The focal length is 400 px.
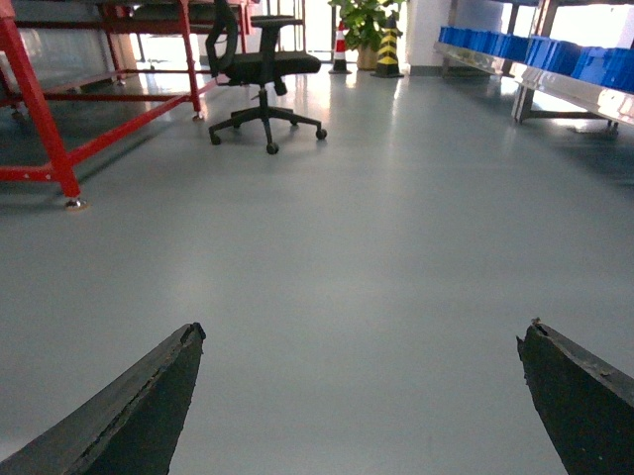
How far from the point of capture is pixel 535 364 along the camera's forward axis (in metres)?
0.093

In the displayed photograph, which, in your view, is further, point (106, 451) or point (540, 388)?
point (540, 388)

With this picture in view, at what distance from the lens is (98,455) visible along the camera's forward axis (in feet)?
0.214

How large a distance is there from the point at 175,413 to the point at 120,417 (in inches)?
0.76

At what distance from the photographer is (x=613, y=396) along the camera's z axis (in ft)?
0.231

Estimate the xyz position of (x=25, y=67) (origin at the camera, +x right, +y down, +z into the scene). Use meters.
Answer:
(-0.919, -0.554, 1.228)

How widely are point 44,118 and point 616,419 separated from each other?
5.392 feet

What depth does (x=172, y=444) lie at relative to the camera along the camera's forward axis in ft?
0.290

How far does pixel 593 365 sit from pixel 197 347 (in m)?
0.089

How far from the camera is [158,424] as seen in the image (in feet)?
0.266

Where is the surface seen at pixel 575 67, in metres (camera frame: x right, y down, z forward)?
(1.217, -0.857, 1.884)

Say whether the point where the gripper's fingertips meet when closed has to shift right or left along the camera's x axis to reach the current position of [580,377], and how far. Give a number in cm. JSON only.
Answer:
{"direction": "right", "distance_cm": 4.2}

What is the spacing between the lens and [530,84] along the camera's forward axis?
2133 mm

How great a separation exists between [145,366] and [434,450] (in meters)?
0.719

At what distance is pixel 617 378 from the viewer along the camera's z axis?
76 mm

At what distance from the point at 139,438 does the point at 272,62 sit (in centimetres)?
203.9

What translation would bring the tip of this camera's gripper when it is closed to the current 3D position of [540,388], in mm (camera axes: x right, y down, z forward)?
(42, 10, -10)

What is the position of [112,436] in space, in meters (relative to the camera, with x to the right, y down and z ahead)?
(-0.036, 0.033, 0.068)

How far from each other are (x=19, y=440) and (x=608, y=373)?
91.2cm

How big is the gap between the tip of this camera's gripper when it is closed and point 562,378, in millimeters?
46

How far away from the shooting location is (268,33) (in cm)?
181.9

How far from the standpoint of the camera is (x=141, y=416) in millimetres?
75
